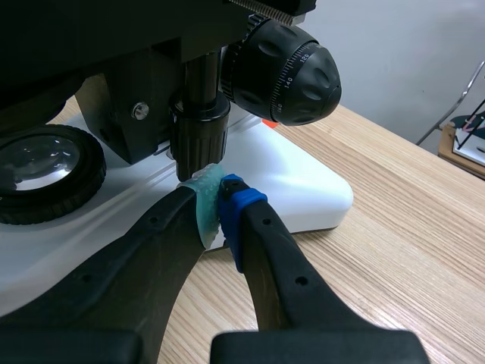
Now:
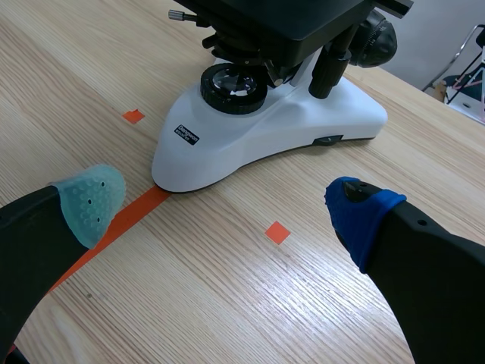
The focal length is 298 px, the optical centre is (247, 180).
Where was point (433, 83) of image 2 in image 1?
[439, 125]
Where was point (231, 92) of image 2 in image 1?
[15, 186]
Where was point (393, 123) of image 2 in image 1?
[374, 199]
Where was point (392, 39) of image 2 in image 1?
[326, 76]
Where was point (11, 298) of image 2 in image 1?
on the gripper
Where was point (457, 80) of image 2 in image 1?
[467, 121]
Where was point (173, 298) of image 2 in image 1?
out of view
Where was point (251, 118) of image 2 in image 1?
[59, 229]
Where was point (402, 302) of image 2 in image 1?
on the gripper
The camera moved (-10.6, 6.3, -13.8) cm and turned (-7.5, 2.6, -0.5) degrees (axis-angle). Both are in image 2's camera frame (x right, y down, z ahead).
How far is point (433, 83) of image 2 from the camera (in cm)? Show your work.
In image 1: (439, 125)
Lens distortion: small
Corrected for the turn = (439, 125) rotated by (7.5, -2.6, 0.5) degrees = (427, 87)
Parallax in x = 427 − 433 = -6 px, too small to triangulate
Estimated depth ≈ 112.4 cm
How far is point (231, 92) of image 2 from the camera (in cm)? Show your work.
In image 1: (15, 186)
Lens distortion: small
Corrected for the turn = (15, 186) rotated by (7.5, -2.6, 0.5) degrees = (-9, 144)
Parallax in x = -9 − 231 = -240 px
Pixels from centre = -9 − 247 = -256 px
Depth = (focal length × move right − pixels from centre × move ahead) ÷ parallax = (298 × (-10.6) − (-256) × (-13.8)) ÷ (-240) = (-3158.8 − 3532.8) ÷ (-240) = -6691.6 ÷ (-240) = 27.9 cm
